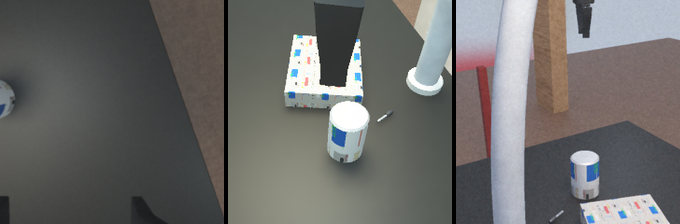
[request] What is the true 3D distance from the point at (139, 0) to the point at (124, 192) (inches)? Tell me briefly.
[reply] About 14.2 in apart.
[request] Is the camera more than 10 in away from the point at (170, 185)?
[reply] yep
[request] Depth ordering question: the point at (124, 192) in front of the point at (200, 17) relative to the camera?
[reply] yep
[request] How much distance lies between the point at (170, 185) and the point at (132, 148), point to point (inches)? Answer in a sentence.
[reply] It's about 4.1 in.
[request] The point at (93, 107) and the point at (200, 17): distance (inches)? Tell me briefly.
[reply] approx 42.1 in
